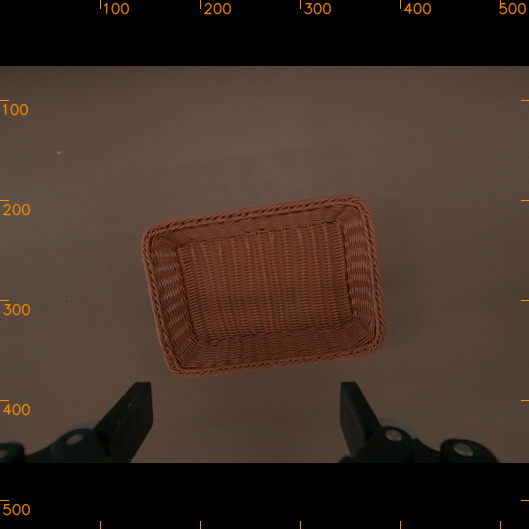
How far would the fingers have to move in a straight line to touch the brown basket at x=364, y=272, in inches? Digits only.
14.1
